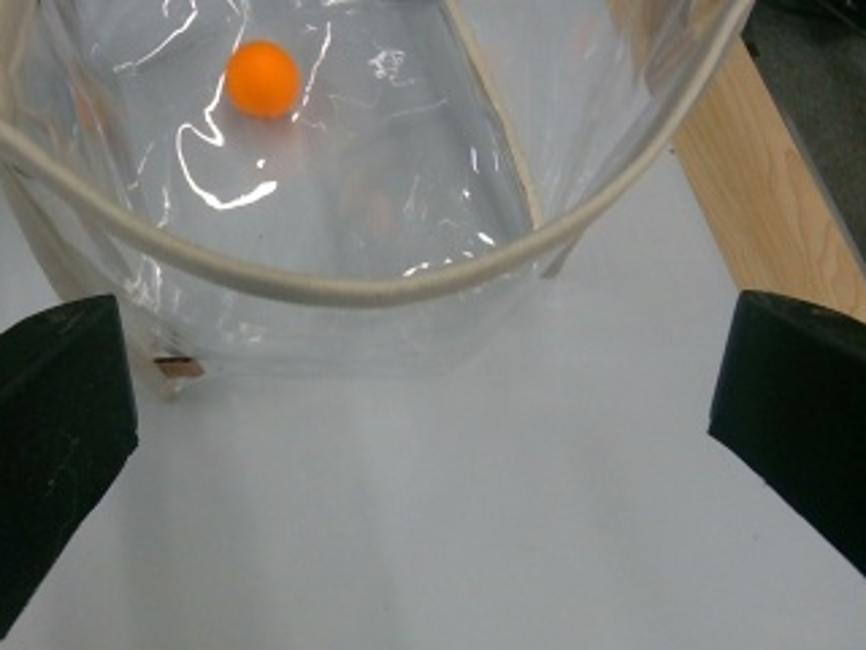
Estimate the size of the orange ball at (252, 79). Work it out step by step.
Real size ≈ 4.2 cm
Endpoints: (225, 79), (299, 79)
Apparent size = 299 - 225 = 74 px
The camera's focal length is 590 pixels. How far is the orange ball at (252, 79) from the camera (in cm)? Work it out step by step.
Distance from the camera = focal length · real size / apparent size = 590 · 4.2 / 74 = 33.5 cm
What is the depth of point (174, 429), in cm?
30.6
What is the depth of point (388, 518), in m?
0.301
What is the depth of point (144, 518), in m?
0.294
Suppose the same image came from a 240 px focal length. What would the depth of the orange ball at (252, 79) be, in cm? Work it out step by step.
Distance from the camera = focal length · real size / apparent size = 240 · 4.2 / 74 = 13.6 cm
